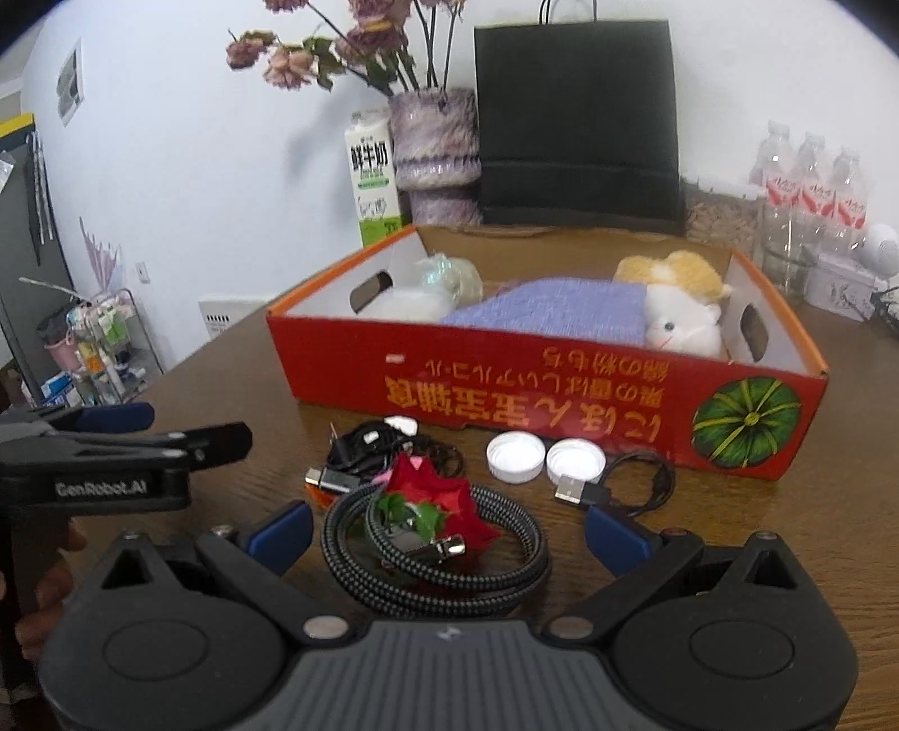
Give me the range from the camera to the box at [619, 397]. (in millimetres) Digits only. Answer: 190
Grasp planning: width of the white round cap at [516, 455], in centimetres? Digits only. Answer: 2.9
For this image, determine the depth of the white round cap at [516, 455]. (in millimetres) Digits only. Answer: 213
